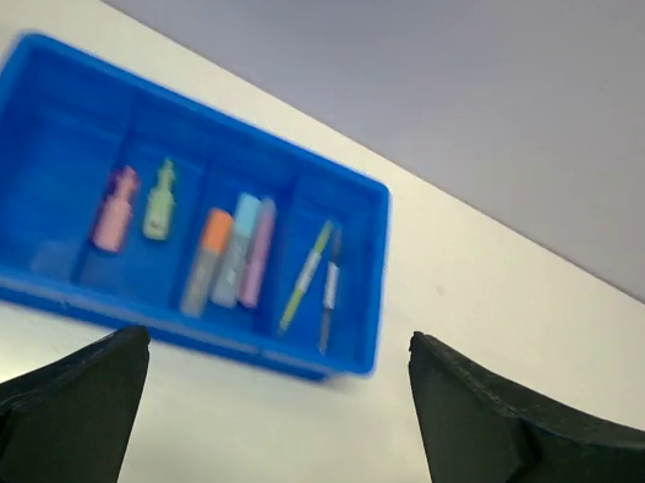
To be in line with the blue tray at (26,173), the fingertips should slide 227 millimetres left.
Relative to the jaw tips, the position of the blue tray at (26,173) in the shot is higher.
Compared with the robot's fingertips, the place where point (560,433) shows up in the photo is lower.
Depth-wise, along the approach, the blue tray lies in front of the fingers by 252 millimetres.
